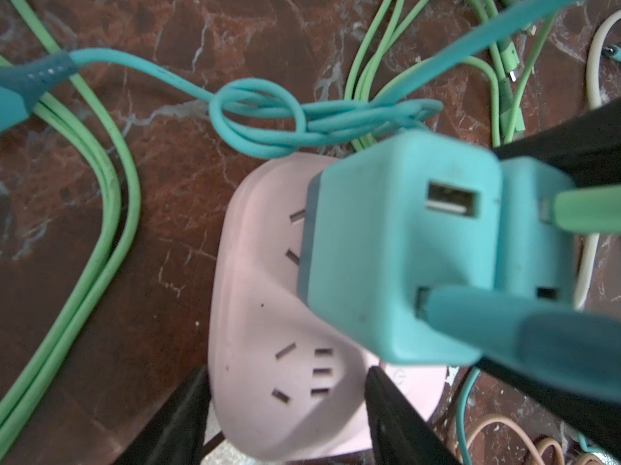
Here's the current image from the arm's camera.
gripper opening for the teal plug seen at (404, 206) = 46 mm
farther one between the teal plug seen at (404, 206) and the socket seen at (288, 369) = the socket
